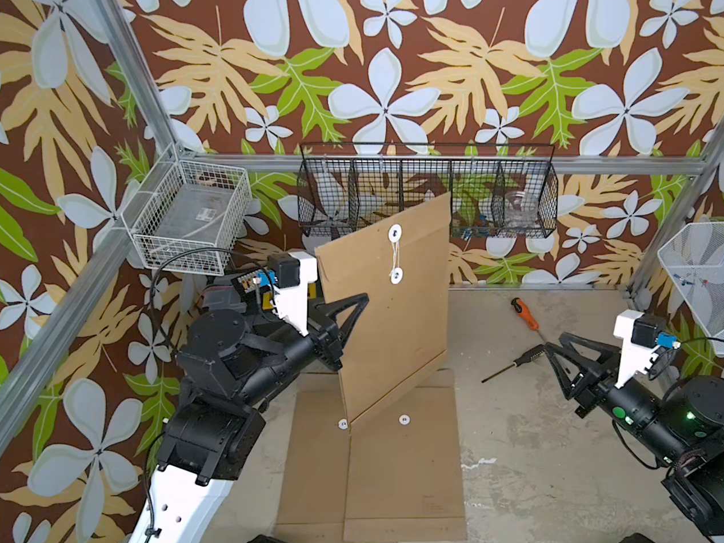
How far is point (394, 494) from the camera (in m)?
0.855
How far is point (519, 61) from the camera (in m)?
0.798
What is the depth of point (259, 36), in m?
0.775
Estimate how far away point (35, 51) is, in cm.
60.3
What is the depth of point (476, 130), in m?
0.906
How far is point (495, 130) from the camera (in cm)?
90.6
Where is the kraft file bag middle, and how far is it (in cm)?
(404, 475), 88.9 cm
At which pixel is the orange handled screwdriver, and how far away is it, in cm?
(524, 314), 114.0 cm
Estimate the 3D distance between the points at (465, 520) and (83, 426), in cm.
69.5
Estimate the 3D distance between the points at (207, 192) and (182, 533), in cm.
79.3
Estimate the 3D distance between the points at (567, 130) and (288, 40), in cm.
58.7
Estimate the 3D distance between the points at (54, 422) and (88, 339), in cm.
14.1
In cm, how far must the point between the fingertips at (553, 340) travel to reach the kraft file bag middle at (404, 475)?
47.0
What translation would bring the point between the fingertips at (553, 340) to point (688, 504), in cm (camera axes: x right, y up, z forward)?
10.4, -17.6, -13.3
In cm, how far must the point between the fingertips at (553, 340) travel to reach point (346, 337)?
28.9
